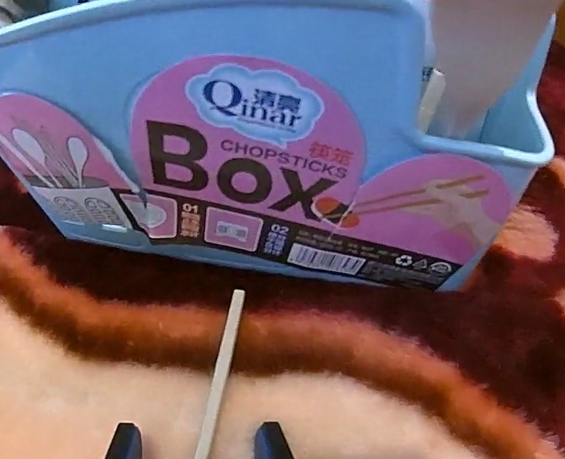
estimated depth of the white chopstick at (217, 382)	12.1 cm.
the fluffy blanket at (486, 454) camera range	10.8 cm.
the blue box at (238, 153) depth value	10.5 cm.
farther target (the point at (65, 201), the point at (372, 419))	The point at (65, 201).
the point at (375, 248) z-depth	13.1 cm.
distance between the fluffy blanket at (486, 454) and the blue box at (238, 153)	12.2 cm.
viewer distance to the point at (149, 24)	7.5 cm.
the point at (269, 325) depth	13.6 cm.
